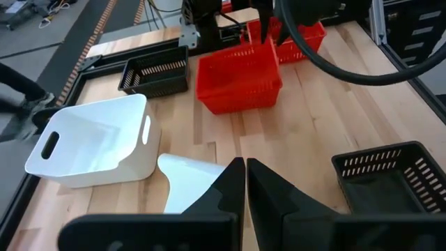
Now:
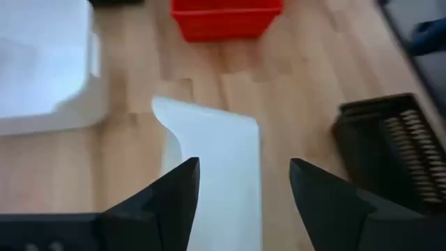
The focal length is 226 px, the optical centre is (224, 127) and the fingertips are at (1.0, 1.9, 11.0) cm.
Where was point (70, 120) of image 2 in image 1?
[126, 174]
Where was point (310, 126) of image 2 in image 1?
[318, 176]
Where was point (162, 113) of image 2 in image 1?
[165, 164]
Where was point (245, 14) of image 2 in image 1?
[253, 91]
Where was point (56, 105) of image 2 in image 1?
[119, 163]
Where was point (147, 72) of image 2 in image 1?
[184, 138]
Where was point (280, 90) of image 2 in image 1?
[289, 146]
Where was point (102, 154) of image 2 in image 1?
[146, 200]
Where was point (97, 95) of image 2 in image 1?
[146, 157]
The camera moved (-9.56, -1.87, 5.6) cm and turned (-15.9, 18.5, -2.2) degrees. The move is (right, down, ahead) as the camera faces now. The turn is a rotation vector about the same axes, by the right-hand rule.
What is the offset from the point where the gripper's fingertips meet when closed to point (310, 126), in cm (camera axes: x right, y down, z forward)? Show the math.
In image 1: (318, 176)
Lens distortion: small
Corrected for the turn = (318, 176) rotated by (15.9, -18.5, 2.2) degrees = (238, 113)
Disparity in x = 238 - 310 = -72 px
Pixels from centre = 238 - 224 = 14 px
Depth = (focal length · move right - pixels from centre · move ahead) / disparity = (226 · (-9.56) - 14 · 5.6) / (-72) = (-2160.56 - 78.4) / (-72) = -2238.96 / (-72) = 31.1 cm
Right of the camera = (x - centre x) · depth / focal length = (310 - 224) · 31.1 / 226 = 11.8 cm
Down from the camera = (y - centre y) · depth / focal length = (126 - 127) · 31.1 / 226 = -0.1 cm
From the fingertips = (right, down, depth) - fingertips = (11.8, -0.1, 31.1) - (1.0, 1.9, 11.0) = (10.8, -2.0, 20.1) cm
Would the fingertips close on that exact spot? no
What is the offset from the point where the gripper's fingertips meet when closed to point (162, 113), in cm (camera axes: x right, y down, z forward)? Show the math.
In image 1: (165, 164)
Lens distortion: small
Corrected for the turn = (165, 164) rotated by (15.9, -18.5, 2.2) degrees = (76, 97)
Disparity in x = 76 - 162 = -86 px
Pixels from centre = 76 - 224 = -148 px
Depth = (focal length · move right - pixels from centre · move ahead) / disparity = (226 · (-9.56) - (-148) · 5.6) / (-86) = (-2160.56 - (-828.8)) / (-86) = -1331.76 / (-86) = 15.5 cm
Right of the camera = (x - centre x) · depth / focal length = (162 - 224) · 15.5 / 226 = -4.3 cm
Down from the camera = (y - centre y) · depth / focal length = (113 - 127) · 15.5 / 226 = -1.0 cm
From the fingertips = (right, down, depth) - fingertips = (-4.3, -1.0, 15.5) - (1.0, 1.9, 11.0) = (-5.3, -2.9, 4.5) cm
Would the fingertips close on that exact spot? no
